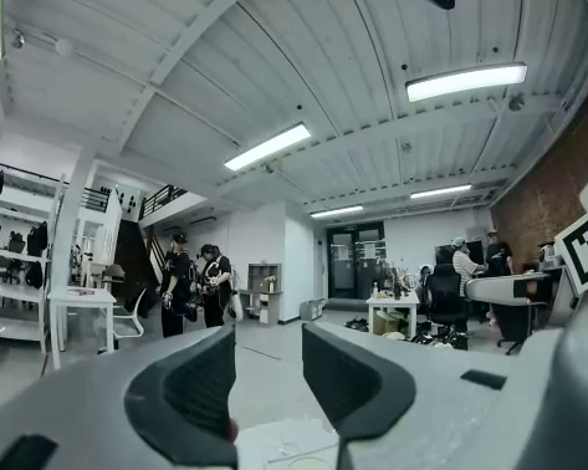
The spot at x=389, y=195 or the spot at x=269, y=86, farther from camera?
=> The spot at x=389, y=195 is further away.
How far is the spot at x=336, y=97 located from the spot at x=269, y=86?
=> Straight line: 2.4 feet.
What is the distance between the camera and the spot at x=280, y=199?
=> About 14.3 feet from the camera.
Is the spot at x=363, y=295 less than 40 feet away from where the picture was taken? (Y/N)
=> Y
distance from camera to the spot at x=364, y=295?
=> Roughly 17.1 feet from the viewpoint.
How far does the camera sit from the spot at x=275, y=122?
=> That's 6.9 feet.
